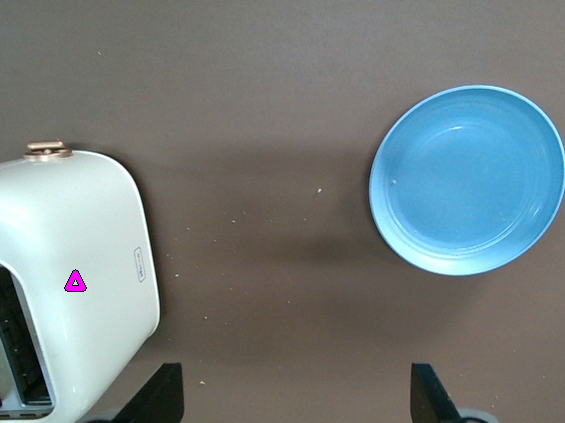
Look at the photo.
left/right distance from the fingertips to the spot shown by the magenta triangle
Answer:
0.188 m left
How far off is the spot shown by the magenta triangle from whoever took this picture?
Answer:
0.307 m
